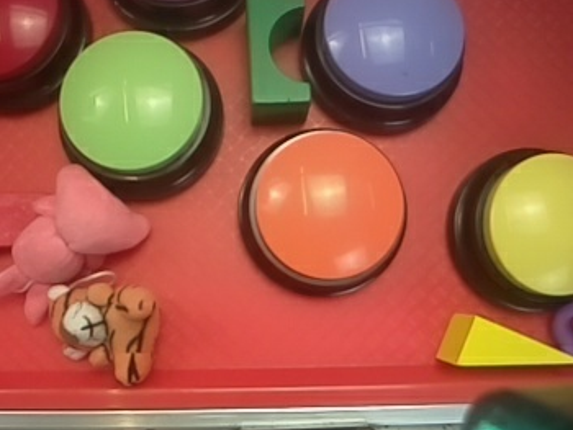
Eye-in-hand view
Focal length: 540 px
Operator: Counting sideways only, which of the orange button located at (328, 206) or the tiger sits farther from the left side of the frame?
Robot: The orange button.
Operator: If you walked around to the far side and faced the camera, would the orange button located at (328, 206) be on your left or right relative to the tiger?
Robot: Left.
